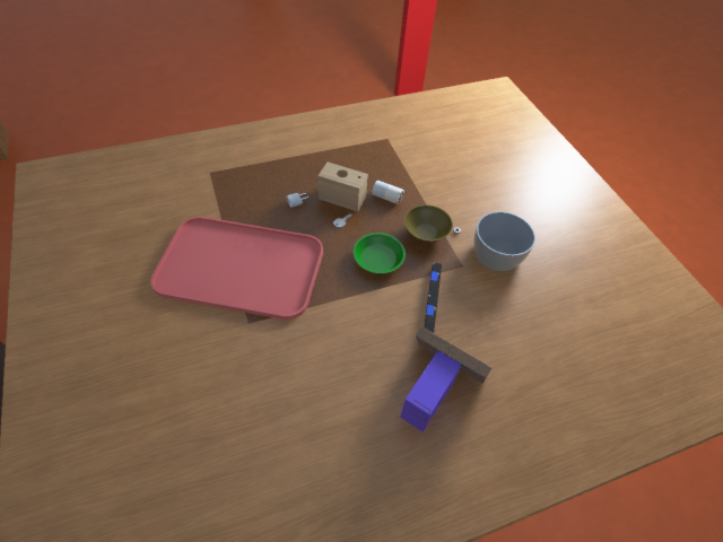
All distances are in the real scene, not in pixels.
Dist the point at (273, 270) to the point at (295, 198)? 18cm
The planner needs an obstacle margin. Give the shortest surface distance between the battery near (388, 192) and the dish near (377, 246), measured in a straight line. 10cm
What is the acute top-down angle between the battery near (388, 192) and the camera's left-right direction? 26°
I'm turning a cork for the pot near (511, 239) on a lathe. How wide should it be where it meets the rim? 11cm
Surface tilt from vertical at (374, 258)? 90°
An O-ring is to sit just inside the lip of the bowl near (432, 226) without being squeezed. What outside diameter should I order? 9cm
